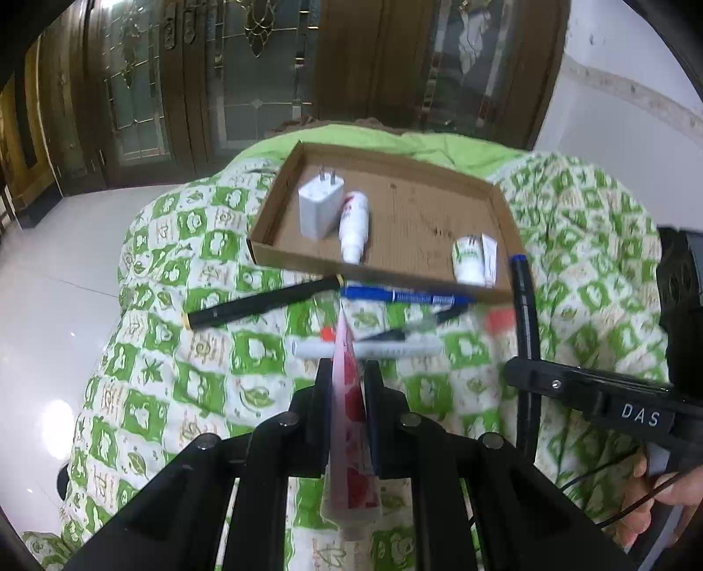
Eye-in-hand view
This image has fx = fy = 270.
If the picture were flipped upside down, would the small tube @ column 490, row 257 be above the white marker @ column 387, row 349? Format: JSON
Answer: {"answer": "no"}
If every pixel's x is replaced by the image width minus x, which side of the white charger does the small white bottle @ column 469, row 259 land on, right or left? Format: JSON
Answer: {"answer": "left"}
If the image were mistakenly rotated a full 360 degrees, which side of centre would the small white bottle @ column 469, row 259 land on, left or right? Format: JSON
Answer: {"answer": "right"}
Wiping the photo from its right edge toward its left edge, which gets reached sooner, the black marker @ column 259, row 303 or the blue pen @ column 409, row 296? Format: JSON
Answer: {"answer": "the blue pen"}
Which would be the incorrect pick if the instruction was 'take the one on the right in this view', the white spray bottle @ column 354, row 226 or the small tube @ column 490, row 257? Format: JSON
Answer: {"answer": "the white spray bottle"}
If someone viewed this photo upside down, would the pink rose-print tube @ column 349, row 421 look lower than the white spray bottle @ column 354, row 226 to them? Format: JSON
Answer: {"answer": "no"}
